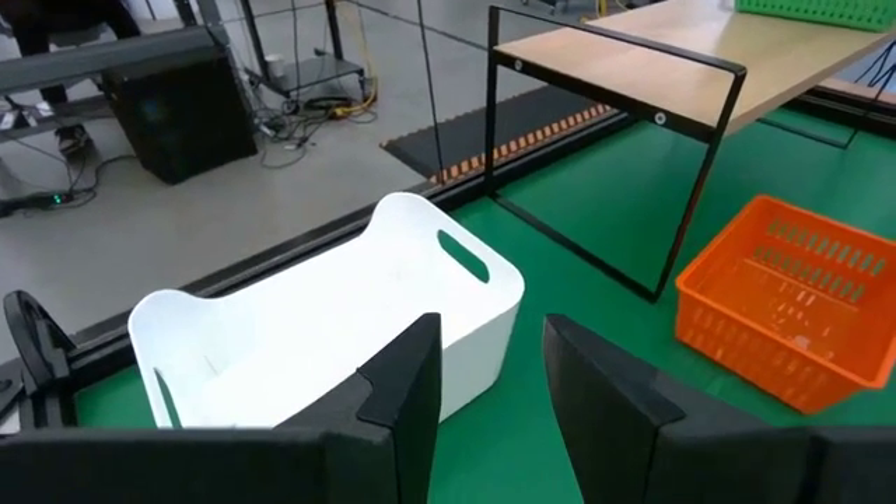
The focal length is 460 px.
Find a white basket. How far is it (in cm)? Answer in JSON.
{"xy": [322, 329], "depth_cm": 33.5}
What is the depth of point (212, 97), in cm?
220.2
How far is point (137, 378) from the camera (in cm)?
31.2
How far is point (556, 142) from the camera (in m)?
0.522
